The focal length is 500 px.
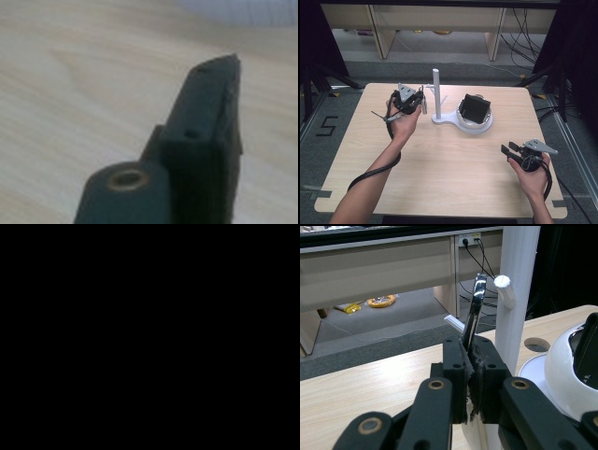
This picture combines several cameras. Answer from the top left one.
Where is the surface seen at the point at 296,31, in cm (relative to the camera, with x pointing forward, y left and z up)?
(22.4, -6.8, 3.7)

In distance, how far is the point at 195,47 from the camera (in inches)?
9.49

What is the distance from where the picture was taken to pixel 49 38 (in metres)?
0.285

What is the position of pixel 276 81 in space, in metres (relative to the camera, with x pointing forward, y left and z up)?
(0.209, -0.054, 0.012)

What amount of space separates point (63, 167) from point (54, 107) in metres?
0.037

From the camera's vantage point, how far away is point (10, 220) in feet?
0.695

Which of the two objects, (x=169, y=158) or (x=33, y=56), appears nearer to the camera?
(x=169, y=158)

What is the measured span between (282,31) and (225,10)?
0.032 metres

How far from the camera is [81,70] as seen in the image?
0.846 feet

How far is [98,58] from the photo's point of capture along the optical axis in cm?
26.0

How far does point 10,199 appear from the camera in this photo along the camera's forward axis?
0.219 m

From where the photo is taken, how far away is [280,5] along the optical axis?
0.732 ft

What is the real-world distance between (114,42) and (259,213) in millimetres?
128

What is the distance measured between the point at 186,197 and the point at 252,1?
0.561ft

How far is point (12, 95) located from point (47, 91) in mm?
18

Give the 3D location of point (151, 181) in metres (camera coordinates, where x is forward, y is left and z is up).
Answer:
(0.071, -0.001, -0.009)

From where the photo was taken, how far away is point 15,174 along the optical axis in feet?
0.744

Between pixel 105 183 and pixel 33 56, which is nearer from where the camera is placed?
pixel 105 183

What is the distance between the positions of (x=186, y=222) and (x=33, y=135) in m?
0.169

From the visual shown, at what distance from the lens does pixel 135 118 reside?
0.734 feet
